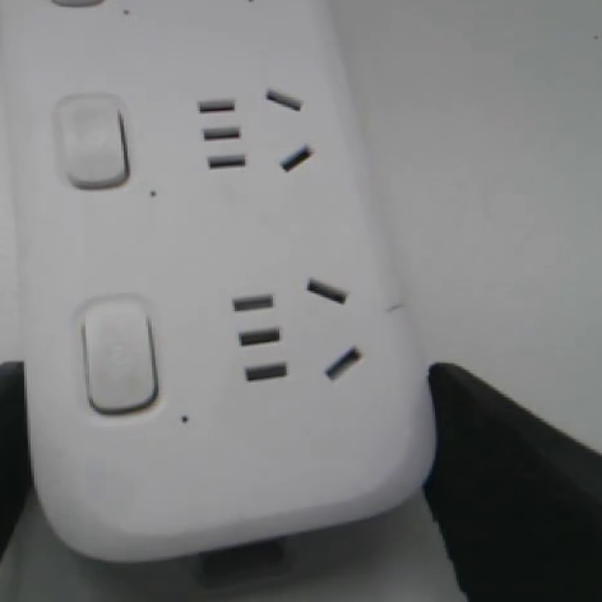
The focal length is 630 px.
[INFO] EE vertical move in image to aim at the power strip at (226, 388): up
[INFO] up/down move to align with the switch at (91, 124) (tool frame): up by 5.6 cm
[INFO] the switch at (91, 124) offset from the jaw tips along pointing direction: 1.7 cm
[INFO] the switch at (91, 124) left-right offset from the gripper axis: left by 2.6 cm
